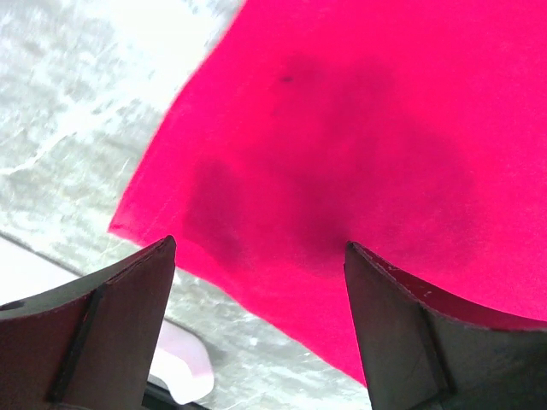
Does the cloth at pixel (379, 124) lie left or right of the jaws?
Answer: right
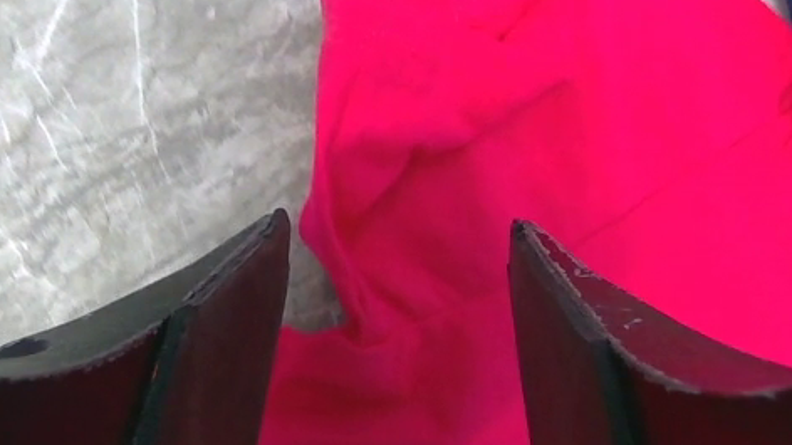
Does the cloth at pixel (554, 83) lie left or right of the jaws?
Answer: right
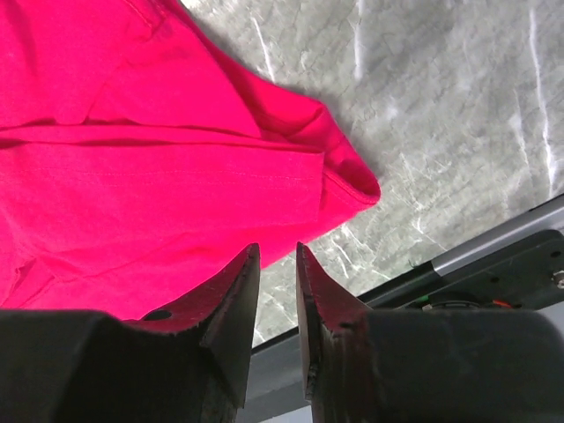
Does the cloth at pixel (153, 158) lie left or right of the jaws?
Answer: left
